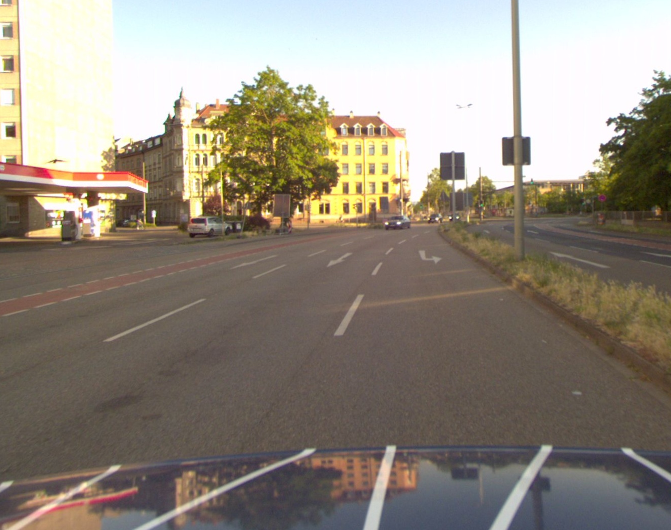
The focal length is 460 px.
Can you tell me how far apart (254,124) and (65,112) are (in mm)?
16962

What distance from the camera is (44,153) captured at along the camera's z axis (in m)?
42.8

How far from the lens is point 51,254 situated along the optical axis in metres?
24.0

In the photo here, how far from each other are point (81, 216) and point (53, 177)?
4364mm

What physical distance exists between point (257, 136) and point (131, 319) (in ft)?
122

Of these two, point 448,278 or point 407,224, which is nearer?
point 448,278

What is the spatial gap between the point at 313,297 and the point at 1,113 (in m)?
43.0

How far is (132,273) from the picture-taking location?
16.4m

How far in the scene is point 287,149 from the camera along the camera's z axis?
168ft

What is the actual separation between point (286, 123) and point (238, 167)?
37.5ft

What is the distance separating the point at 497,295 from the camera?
8675 mm

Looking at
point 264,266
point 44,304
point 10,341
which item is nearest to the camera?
point 10,341

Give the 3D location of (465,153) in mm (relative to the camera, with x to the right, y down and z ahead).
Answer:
(12903, -10931, 42871)

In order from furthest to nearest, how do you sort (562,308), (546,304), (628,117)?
(628,117) > (546,304) > (562,308)

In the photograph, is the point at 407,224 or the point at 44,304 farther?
the point at 407,224

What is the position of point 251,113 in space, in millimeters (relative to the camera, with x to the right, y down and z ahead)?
(-7735, -14607, 44175)

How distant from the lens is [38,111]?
41.7m

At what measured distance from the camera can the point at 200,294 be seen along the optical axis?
1103cm

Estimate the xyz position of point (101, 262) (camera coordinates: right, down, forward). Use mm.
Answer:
(-9305, -211, 20191)

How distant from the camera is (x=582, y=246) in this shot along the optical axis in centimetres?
1907

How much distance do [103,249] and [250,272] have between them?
1576 cm

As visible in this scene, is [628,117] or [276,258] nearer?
[276,258]

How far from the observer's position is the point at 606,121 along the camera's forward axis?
33.9 meters
